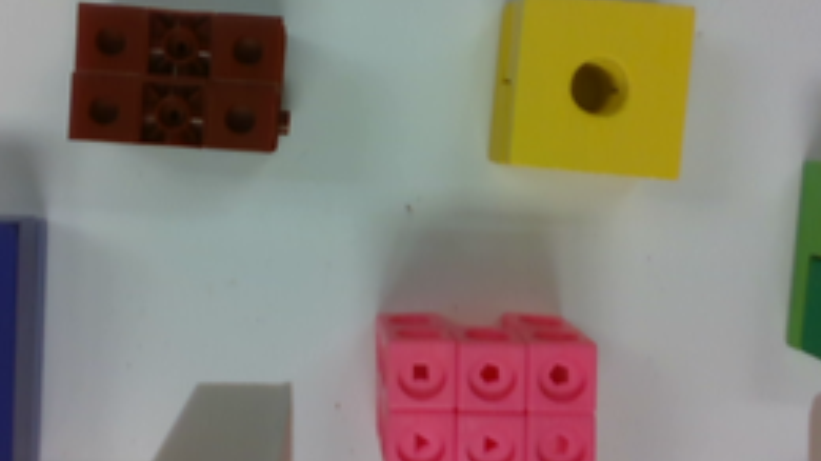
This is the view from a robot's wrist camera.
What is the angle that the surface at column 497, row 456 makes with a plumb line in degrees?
around 86 degrees
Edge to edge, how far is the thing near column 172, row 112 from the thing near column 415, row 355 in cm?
around 7.5 cm
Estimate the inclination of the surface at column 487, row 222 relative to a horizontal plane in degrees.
around 0 degrees
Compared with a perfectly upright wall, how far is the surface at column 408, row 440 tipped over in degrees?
around 86 degrees
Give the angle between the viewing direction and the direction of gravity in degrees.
around 9 degrees
